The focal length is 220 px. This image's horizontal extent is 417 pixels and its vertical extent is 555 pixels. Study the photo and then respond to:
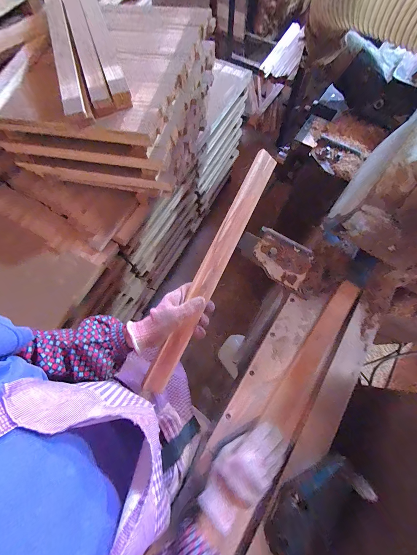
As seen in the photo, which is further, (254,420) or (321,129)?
(321,129)

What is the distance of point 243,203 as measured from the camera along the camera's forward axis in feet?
1.41

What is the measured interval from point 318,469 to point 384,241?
46.5 cm

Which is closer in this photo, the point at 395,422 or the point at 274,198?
the point at 395,422

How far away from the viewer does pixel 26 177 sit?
79.6cm

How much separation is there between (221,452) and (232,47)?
2108 millimetres

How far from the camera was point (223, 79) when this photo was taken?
98.7 centimetres

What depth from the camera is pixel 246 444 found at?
0.41m

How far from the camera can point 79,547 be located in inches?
6.46

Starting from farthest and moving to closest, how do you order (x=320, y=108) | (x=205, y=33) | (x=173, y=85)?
(x=320, y=108)
(x=205, y=33)
(x=173, y=85)

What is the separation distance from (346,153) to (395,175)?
0.995 ft

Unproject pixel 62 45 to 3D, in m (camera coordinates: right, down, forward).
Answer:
(-0.329, -0.523, 0.504)

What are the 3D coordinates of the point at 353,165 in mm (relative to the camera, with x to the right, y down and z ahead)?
(435, -338, 671)

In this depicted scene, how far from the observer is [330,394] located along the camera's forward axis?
47.0 cm

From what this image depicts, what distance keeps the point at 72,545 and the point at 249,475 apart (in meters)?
0.32

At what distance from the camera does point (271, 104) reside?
169.7 centimetres

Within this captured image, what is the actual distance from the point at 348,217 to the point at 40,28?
997 mm

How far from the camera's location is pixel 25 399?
0.671ft

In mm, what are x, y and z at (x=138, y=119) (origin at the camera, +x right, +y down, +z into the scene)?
(-159, -359, 508)

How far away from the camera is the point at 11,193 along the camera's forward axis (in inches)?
31.92

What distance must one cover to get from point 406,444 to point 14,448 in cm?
59.6

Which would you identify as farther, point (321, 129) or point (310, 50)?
point (321, 129)

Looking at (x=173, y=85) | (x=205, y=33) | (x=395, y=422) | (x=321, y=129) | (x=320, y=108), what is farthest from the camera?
(x=320, y=108)
